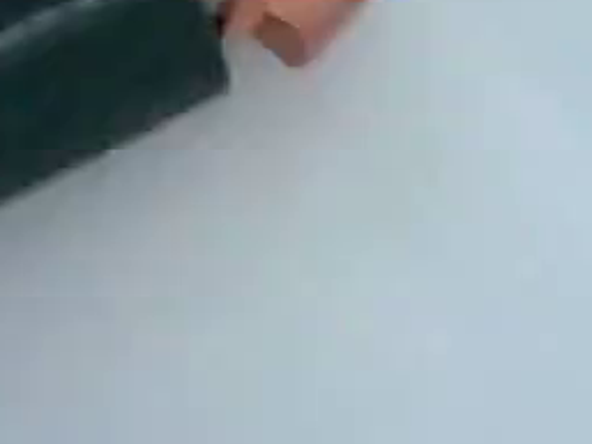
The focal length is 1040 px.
The z-distance from the camera to the surface at [484, 440] is 25.4 centimetres.
A straight line from the surface at [484, 440] to the surface at [360, 254] would be 5.2 centimetres long.
From the viewpoint of this photo, the surface at [374, 21] is 25.7 centimetres away.
